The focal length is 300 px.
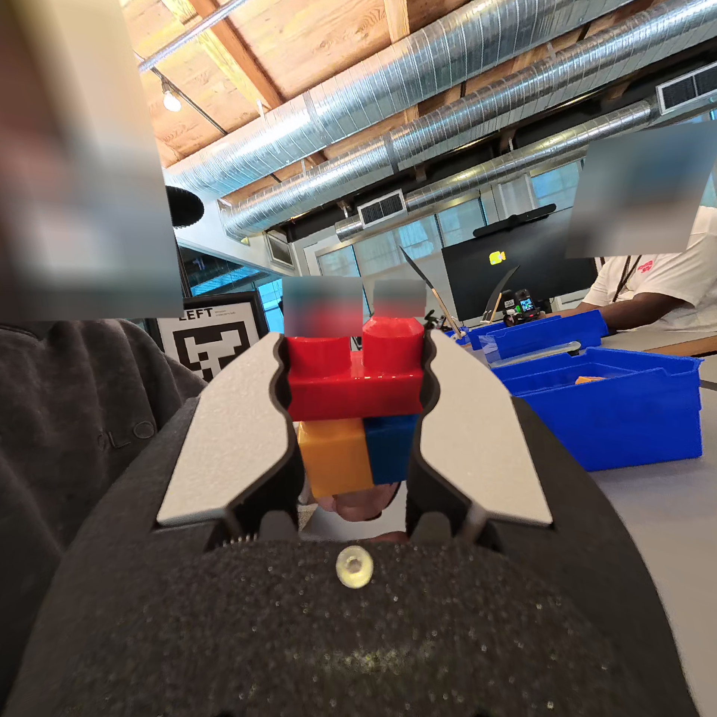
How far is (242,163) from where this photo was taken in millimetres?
2776

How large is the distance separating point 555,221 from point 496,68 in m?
1.701

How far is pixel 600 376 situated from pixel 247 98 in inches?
130.12

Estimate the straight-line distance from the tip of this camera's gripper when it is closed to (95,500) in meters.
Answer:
0.328

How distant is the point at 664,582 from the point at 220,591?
28.8 cm

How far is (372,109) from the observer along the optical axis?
2.503m

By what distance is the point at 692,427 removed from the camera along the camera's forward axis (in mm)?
303

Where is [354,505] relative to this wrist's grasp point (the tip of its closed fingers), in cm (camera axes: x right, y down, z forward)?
(-0.3, 12.3, 9.0)

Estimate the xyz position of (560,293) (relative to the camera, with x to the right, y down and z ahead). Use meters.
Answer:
(2.356, -0.761, 3.511)

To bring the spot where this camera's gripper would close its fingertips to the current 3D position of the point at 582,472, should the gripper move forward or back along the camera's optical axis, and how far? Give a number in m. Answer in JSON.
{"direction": "back", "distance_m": 0.074}

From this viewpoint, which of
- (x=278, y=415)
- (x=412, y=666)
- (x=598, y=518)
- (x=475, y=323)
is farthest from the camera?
(x=475, y=323)

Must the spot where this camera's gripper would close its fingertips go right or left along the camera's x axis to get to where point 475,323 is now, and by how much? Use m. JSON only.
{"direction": "right", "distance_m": 1.610}

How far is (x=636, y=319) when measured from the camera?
0.958 meters

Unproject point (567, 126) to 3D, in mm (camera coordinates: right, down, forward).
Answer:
(2817, -3135, 4063)

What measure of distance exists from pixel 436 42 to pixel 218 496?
10.412 feet

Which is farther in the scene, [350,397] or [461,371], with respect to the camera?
[350,397]

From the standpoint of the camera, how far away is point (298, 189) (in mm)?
3368

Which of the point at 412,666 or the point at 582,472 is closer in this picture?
the point at 412,666

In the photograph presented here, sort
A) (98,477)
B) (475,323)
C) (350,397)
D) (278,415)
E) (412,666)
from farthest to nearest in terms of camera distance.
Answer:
(475,323) > (98,477) > (350,397) > (278,415) > (412,666)

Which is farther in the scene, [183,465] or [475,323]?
[475,323]

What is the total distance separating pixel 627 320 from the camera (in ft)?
3.171

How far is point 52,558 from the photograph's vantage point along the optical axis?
24.3 cm

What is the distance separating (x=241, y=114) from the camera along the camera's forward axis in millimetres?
2924

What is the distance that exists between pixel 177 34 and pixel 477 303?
3625 mm

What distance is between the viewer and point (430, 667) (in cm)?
4.0

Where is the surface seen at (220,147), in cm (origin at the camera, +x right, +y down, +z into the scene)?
(-124.5, -190.6, 271.5)

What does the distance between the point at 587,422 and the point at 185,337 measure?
72.1cm
